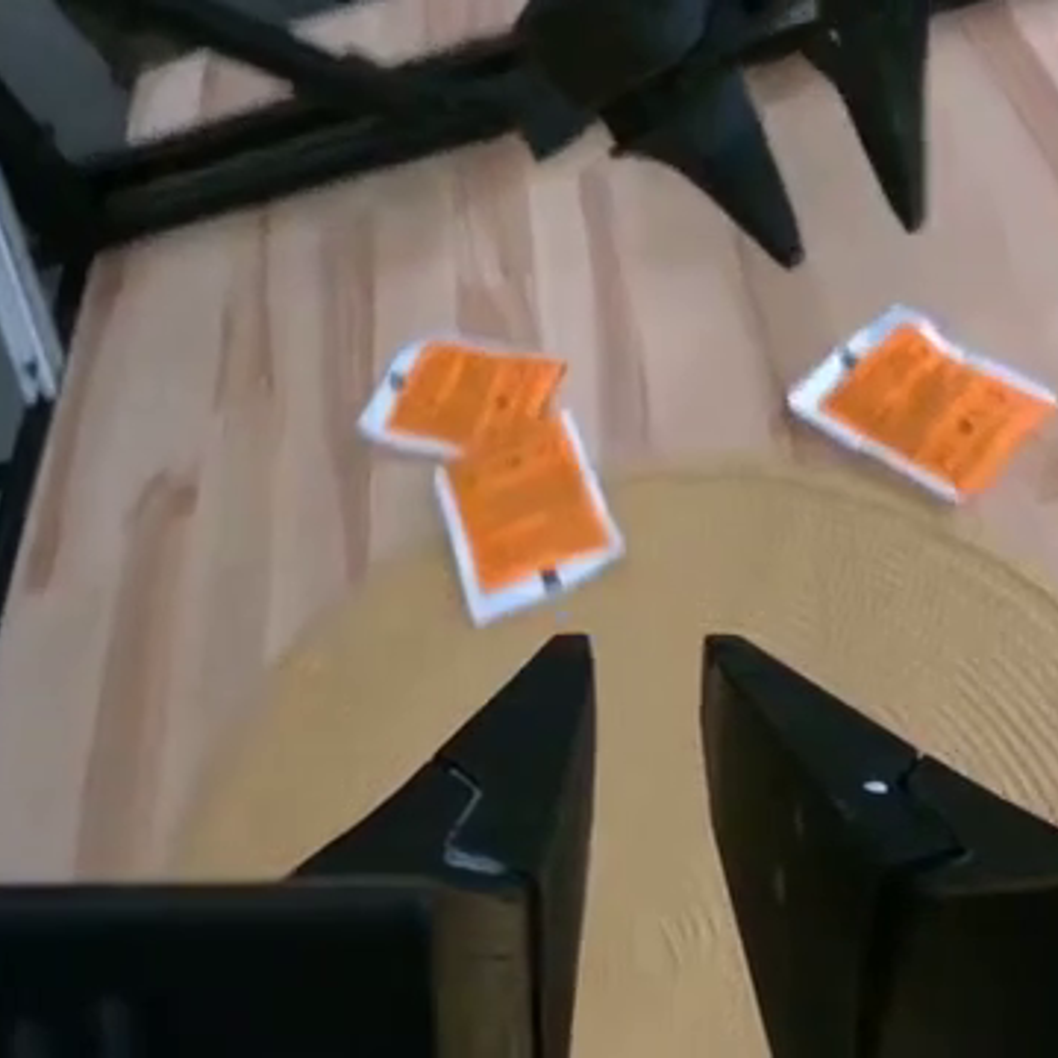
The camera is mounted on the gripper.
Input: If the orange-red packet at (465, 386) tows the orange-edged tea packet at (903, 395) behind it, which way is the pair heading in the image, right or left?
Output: left
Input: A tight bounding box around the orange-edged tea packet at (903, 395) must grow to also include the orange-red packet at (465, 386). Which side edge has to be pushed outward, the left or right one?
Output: left
